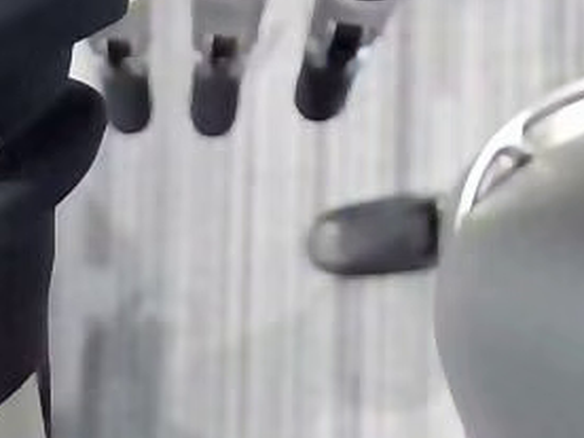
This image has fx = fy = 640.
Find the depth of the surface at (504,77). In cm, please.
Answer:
59.0
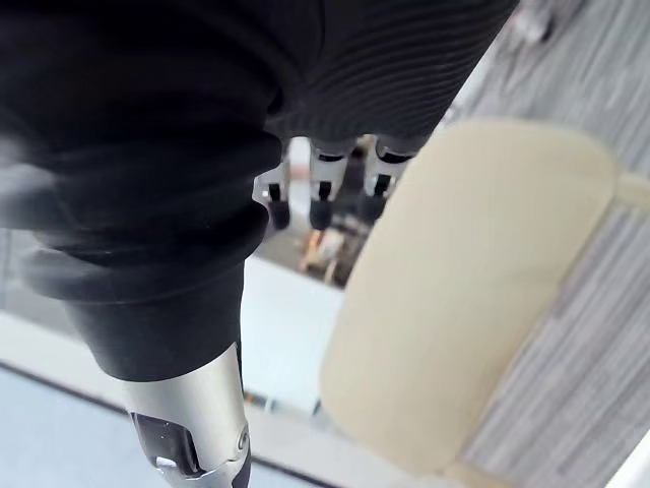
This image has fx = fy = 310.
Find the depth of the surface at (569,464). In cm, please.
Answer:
81.0
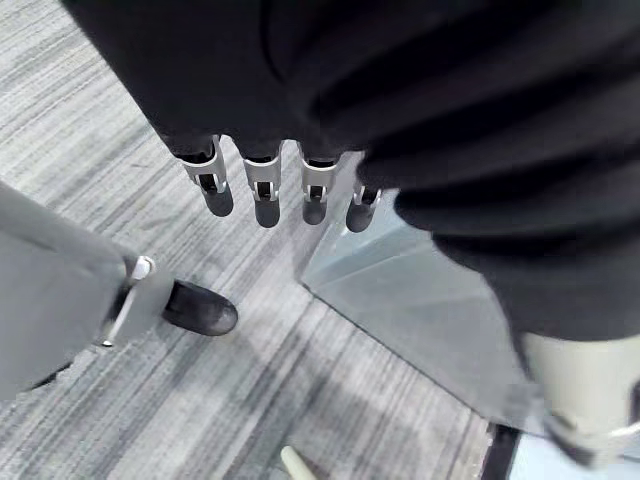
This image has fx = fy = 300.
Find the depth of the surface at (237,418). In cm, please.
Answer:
46.6
